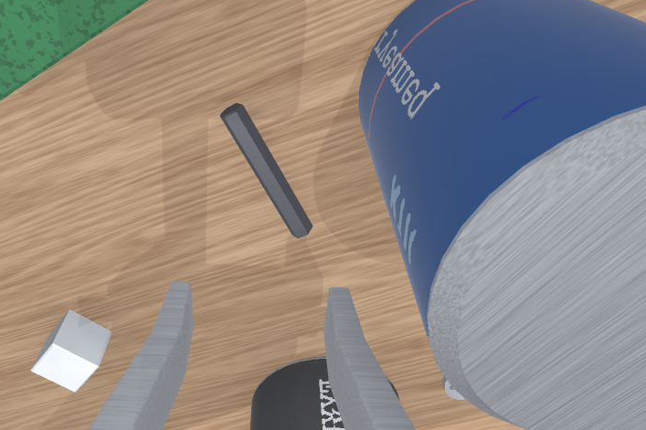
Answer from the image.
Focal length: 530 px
From the fingertips, the distance to the can at pixel [520, 197] comes to 8.7 cm.
The axial distance from the jaws to the surface at [400, 395] is 6.1 cm.
Looking down the gripper's axis, the fingertips are behind the driver bit by 5.6 cm.
